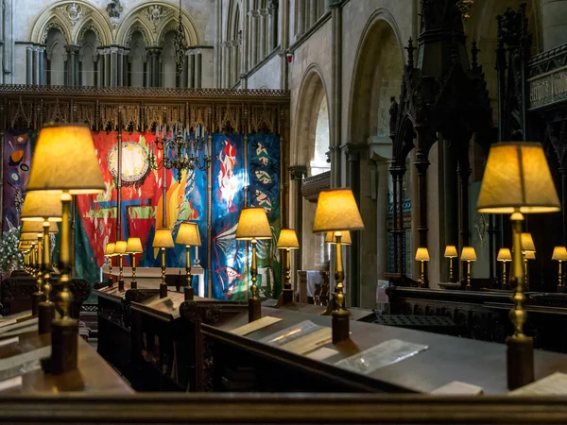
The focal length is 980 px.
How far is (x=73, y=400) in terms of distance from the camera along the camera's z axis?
7.55 feet

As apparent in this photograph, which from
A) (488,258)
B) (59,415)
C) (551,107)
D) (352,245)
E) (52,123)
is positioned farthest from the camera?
(352,245)

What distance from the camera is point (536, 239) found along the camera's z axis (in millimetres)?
11086

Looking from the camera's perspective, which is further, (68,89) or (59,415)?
(68,89)

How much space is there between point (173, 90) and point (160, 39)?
466 inches

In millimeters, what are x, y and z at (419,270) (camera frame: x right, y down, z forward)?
(2066, 885, 14875)

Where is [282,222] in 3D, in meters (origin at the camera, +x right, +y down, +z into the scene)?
(-0.03, 0.23, 22.64)

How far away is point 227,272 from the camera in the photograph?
22375 mm

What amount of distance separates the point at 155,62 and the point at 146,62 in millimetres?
372

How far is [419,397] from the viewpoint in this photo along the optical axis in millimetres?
2355

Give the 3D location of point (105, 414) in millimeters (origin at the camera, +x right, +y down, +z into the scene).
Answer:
(-413, 468, 2266)

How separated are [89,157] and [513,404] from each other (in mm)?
1863

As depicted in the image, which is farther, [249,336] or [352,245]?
[352,245]

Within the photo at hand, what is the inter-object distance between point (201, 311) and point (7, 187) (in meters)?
15.2

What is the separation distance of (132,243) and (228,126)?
10919mm

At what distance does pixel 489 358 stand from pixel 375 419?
199cm

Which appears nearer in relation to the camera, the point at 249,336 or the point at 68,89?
the point at 249,336

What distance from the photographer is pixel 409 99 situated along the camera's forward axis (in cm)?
1098

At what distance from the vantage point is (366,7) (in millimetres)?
17469

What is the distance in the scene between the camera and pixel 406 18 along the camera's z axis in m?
15.3

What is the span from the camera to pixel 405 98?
11164mm

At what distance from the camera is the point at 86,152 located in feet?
11.7

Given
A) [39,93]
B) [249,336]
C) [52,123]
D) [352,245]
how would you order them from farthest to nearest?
[39,93] → [352,245] → [249,336] → [52,123]
